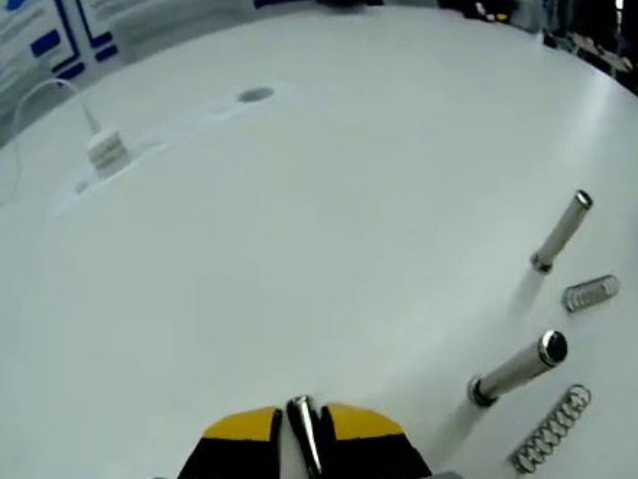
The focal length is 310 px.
The camera sees the point at (239, 141) at a depth of 0.254 m.
In the real scene, the point at (158, 71) and the point at (420, 45) are separated by 0.499 m, point to point.
Between the point at (499, 437) and the point at (38, 265), the nearer to the camera turns out to be the point at (499, 437).
By my estimate, the point at (413, 356) is 0.130 m from the camera.
Given the point at (420, 45) and the point at (172, 287), the farther one from the lens is the point at (420, 45).
The depth of the point at (158, 71) is 0.473 m.
